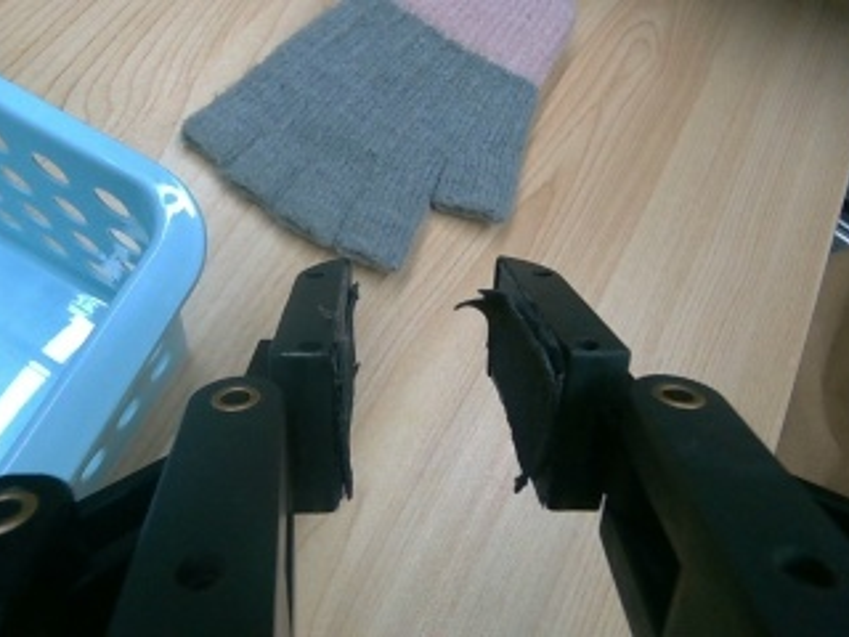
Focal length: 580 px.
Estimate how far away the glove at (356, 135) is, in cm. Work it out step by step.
True span ≈ 13.1 cm
Opposite edges: (187, 135), (526, 135)
Apparent span = 526 - 187 = 339 px
Depth = focal length × true span / apparent span = 580 × 13.1 / 339 = 22.4 cm
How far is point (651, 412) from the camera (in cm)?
7.2
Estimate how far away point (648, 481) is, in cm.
6.7
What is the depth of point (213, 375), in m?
0.180
